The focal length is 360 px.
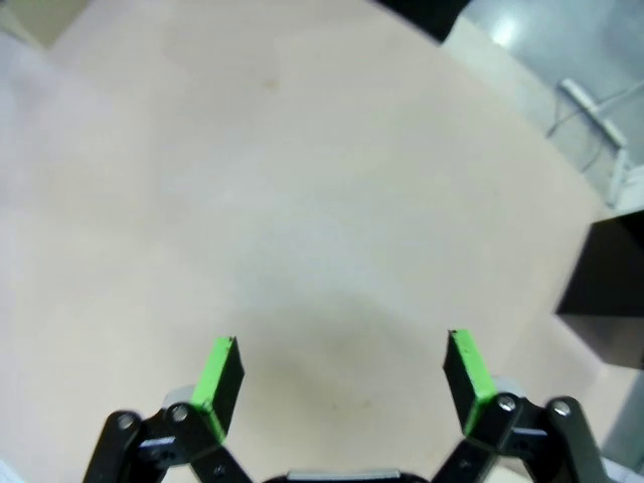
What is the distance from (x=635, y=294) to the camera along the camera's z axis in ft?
0.691

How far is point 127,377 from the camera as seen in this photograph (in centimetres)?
25.9

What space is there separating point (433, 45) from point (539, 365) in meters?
0.332

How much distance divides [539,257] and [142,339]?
1.183ft

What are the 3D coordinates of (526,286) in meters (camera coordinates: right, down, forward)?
(0.191, 0.034, 0.304)

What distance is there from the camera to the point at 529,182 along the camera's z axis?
0.315m

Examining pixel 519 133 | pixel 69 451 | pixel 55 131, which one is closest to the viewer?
pixel 69 451

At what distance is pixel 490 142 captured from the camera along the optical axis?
314 mm

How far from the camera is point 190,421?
0.086 metres

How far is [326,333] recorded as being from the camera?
281mm

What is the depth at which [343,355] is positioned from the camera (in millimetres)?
281

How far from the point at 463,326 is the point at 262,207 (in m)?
0.194

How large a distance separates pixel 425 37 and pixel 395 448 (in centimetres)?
38.8

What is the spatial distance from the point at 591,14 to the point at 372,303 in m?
2.601

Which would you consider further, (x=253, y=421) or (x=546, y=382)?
(x=546, y=382)

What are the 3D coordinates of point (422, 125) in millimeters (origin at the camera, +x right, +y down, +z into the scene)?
(89, -110, 307)

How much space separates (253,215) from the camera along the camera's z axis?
28.3cm

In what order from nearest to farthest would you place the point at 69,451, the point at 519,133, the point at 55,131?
the point at 69,451
the point at 55,131
the point at 519,133

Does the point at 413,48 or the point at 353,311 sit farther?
the point at 413,48

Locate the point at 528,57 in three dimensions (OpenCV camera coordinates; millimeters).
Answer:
(999, -923, 1402)

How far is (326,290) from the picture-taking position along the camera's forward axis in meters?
0.284

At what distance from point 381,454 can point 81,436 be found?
268 mm

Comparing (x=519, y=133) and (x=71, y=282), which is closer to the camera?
(x=71, y=282)
